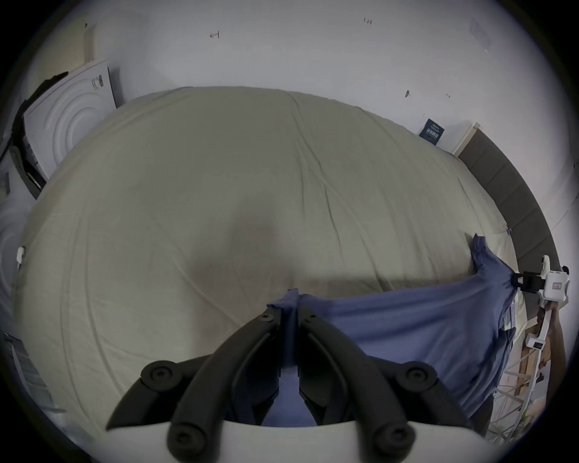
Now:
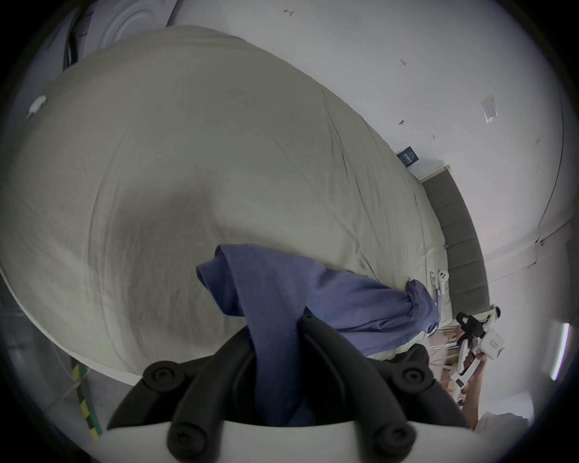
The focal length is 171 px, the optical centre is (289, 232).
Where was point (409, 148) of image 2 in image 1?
[429, 121]
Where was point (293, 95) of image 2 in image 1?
[245, 126]
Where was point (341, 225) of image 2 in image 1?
hidden
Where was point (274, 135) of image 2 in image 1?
[197, 235]
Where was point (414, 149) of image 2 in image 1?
[435, 119]
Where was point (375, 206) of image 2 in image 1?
[422, 257]
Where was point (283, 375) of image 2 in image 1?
on the gripper
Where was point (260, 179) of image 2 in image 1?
[178, 345]
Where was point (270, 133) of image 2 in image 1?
[189, 234]
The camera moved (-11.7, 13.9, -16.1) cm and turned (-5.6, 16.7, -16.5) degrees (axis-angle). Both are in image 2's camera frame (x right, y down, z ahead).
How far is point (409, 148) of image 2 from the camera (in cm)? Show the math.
Same point in image 1: (429, 121)
Lens distortion: too large to triangulate
Depth ~ 102.3 cm
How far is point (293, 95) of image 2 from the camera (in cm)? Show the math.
Same point in image 1: (245, 126)
Lens distortion: too large to triangulate
Depth ~ 42.2 cm
